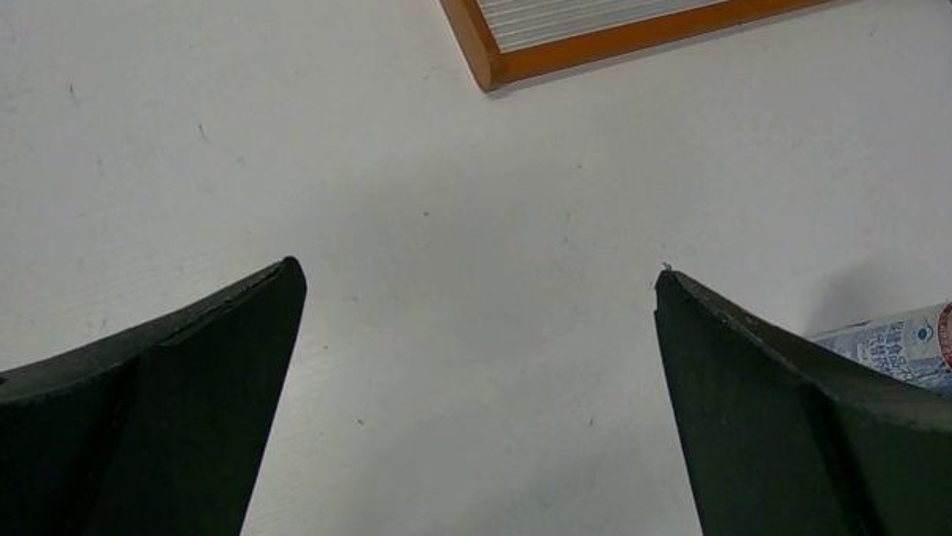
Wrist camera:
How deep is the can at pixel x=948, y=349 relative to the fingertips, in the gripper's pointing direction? about 3.0 inches
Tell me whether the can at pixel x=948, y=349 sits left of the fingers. no
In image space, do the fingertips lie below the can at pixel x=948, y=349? no
